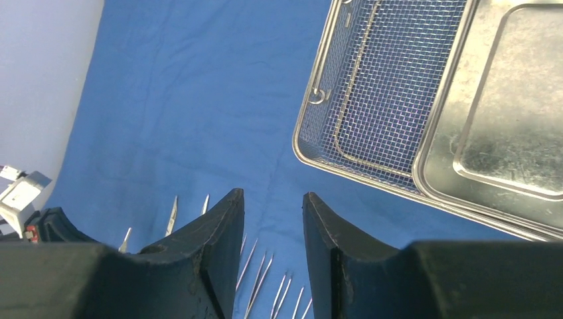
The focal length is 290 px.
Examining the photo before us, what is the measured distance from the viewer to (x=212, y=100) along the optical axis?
465 mm

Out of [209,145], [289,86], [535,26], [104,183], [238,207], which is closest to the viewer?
[238,207]

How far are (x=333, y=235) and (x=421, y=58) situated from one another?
1.006 ft

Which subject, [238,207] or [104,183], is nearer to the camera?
[238,207]

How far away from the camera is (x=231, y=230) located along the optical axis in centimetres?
10.7

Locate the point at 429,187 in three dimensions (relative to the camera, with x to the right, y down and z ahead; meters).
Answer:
(0.159, 0.026, 0.299)

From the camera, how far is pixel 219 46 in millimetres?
466

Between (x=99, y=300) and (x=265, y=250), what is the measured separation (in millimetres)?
376

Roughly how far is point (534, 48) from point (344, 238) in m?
0.318

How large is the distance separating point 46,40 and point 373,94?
2.355 ft

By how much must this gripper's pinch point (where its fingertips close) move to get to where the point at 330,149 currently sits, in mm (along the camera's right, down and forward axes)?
(69, -35, 210)

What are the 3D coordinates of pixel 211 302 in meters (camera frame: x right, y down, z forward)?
(-0.018, 0.037, 0.076)

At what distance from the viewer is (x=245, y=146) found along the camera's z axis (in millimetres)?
426

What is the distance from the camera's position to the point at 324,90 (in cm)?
32.2

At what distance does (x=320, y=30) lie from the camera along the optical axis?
1.254 feet

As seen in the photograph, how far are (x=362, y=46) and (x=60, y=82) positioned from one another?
702mm

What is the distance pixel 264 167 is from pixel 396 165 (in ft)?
0.571

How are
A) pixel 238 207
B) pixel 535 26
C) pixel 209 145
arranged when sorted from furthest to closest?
1. pixel 209 145
2. pixel 535 26
3. pixel 238 207

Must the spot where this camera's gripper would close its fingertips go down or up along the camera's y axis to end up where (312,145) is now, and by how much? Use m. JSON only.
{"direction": "up", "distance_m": 0.039}

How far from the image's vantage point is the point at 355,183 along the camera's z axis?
344mm

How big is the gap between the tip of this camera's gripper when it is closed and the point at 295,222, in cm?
23.7

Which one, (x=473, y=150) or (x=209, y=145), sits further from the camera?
(x=209, y=145)

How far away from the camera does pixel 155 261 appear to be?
0.140 ft

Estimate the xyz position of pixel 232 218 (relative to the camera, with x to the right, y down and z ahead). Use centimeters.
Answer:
(-1.7, 2.1, 10.9)

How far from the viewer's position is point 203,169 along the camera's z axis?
0.462 m

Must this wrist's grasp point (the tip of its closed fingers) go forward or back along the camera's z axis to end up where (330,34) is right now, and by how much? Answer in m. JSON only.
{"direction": "forward", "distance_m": 0.152}

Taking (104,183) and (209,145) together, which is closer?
(209,145)
